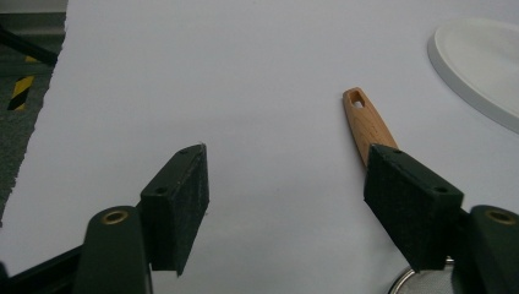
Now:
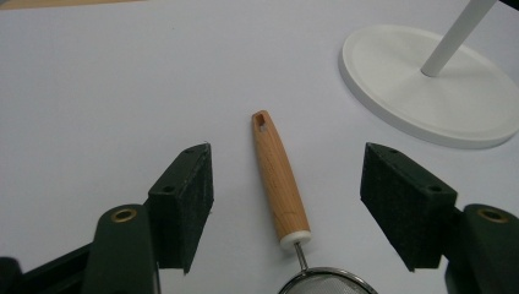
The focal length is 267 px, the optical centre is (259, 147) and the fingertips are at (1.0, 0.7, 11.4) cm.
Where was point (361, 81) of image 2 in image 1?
[459, 71]
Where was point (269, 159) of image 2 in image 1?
[374, 135]
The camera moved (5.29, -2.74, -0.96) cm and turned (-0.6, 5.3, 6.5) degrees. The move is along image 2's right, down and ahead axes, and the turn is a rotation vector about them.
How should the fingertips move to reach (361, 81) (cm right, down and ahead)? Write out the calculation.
Match in image 1: (459, 71)
Lens distortion: small
Without the rotation = (459, 71) rotated by (0.6, -5.3, -6.5) degrees = (414, 53)
Shift in x = 414 − 361 = 53 px
Pixels from centre = 414 − 259 = 155 px
Depth = (focal length × move right − pixels from centre × move ahead) / shift = (267 × 5.29 − 155 × (-0.96)) / 53 = (1412.43 − (-148.8)) / 53 = 1561.23 / 53 = 29.5 cm
Right of the camera = (x − centre x) × depth / focal length = (361 − 259) × 29.5 / 267 = 11.3 cm
Down from the camera = (y − centre y) × depth / focal length = (81 − 147) × 29.5 / 267 = -7.3 cm
From the fingertips = (right, down, depth) − fingertips = (11.3, -7.3, 29.5) − (1.0, 0.7, 11.4) = (10.3, -8.0, 18.1) cm
Between the fingers? no
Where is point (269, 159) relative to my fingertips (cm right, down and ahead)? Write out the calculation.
Match in image 1: (374, 135)
Lens distortion: small
Without the rotation = (374, 135) rotated by (0.6, -5.3, -6.5) degrees = (344, 122)
Shift in x = 344 − 269 = 75 px
Pixels from centre = 344 − 259 = 85 px
Depth = (focal length × move right − pixels from centre × move ahead) / shift = (267 × 5.29 − 85 × (-0.96)) / 75 = (1412.43 − (-81.6)) / 75 = 1494.03 / 75 = 19.9 cm
Right of the camera = (x − centre x) × depth / focal length = (269 − 259) × 19.9 / 267 = 0.7 cm
Down from the camera = (y − centre y) × depth / focal length = (159 − 147) × 19.9 / 267 = 0.9 cm
From the fingertips = (right, down, depth) − fingertips = (0.7, 0.9, 19.9) − (1.0, 0.7, 11.4) = (-0.3, 0.2, 8.5) cm
Between the fingers? no
